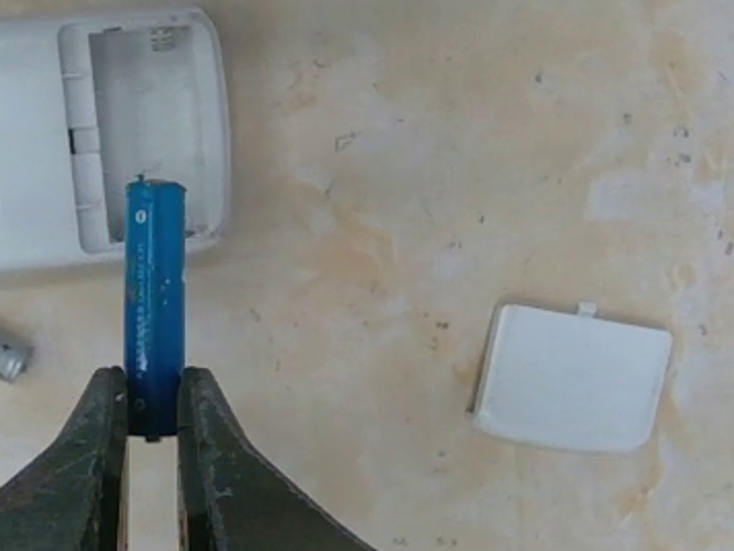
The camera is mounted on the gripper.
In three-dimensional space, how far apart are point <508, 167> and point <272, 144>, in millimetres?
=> Roughly 60 millimetres.
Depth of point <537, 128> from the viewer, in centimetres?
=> Looks like 22.9 centimetres.
